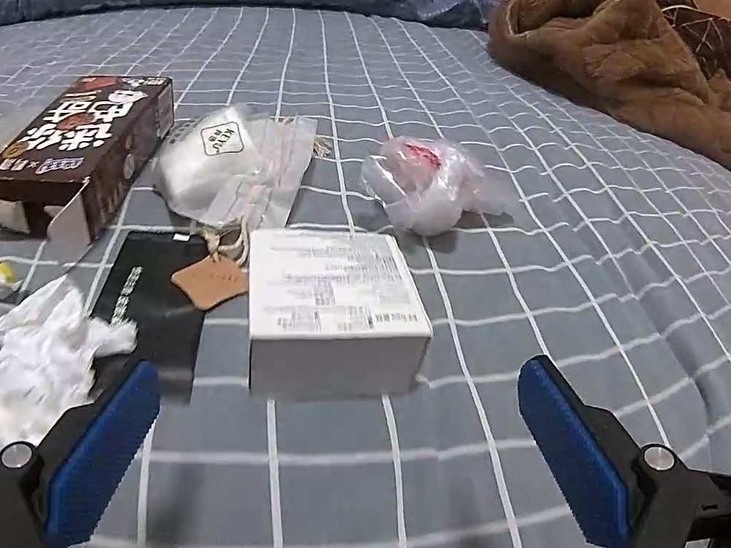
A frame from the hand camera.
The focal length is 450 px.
the white box how wide
Give it in centimeters. -> I'd put it at 6.9 cm.
From this vantage point, how far off is the black packet in centimeters? -> Around 21.4 cm.
The white tissue is how far from the camera in centimeters? -> About 14.8 cm from the camera.
Tell me how far into the scene the white box sits, measured from the camera. Give it in centimeters. -> Close to 16.6 cm.
